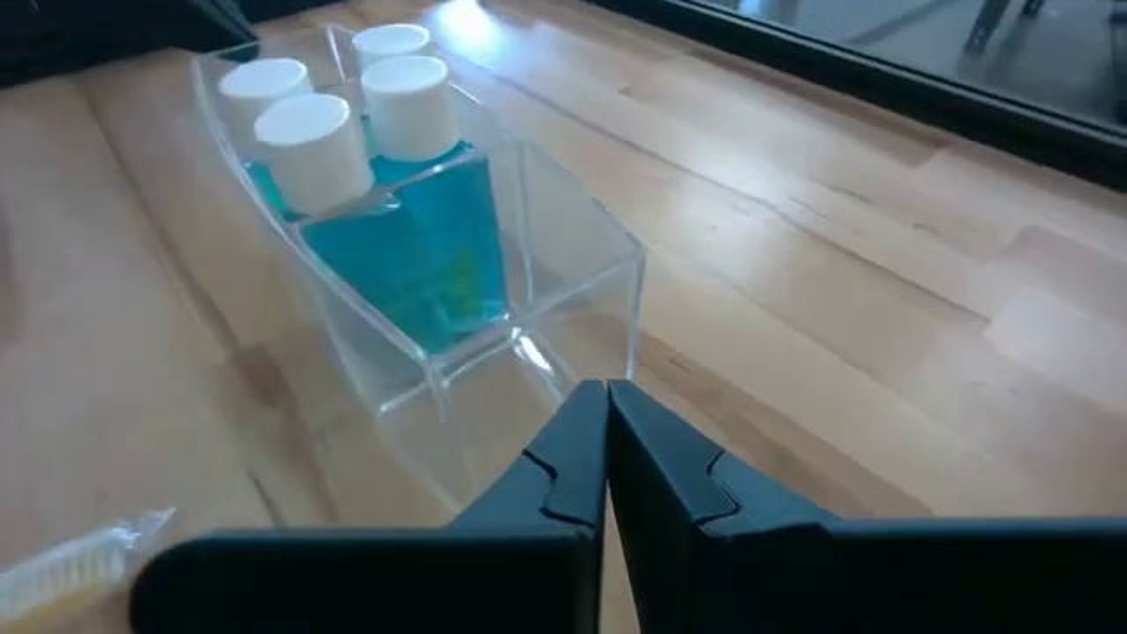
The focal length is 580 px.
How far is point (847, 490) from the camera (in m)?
0.169
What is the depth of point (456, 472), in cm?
17.9
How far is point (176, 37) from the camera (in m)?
0.266
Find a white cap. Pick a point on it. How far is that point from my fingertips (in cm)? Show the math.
Where the fingertips would meet: pixel (615, 409), depth ≈ 10.9 cm
White cap: pixel (307, 129), depth ≈ 13.2 cm
Forward = object depth - fingertip depth = 13.2 - 10.9 = 2.3 cm
Right of the fingertips ≈ -6.9 cm
Down from the fingertips ≈ -6.1 cm
Total distance = √(forward² + right² + down²) = √(2.3² + (-6.9)² + (-6.1)²) = 9.5 cm
